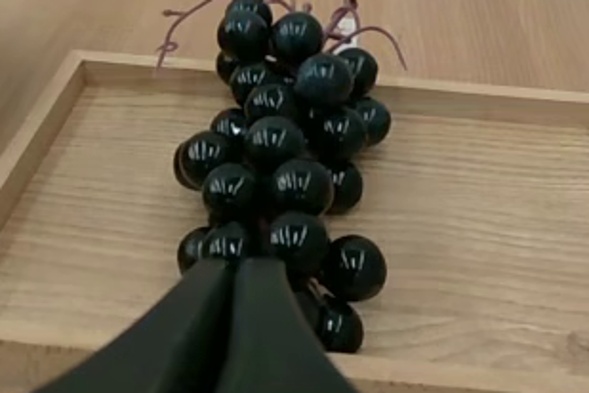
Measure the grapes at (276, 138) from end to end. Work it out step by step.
True span ≈ 2.0 cm
Endpoints: (245, 156), (297, 128)
Span in the image = √((297 - 245)² + (156 - 128)²) = 59 px
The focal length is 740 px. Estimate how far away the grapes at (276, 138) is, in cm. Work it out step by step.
Depth = focal length · true span / span in the image = 740 · 2.0 / 59 = 25.1 cm
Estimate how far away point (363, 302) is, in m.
0.258
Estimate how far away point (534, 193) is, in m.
0.307
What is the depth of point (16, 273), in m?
0.262
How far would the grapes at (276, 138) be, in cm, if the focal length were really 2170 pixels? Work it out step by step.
Depth = focal length · true span / span in the image = 2170 · 2.0 / 59 = 73.6 cm
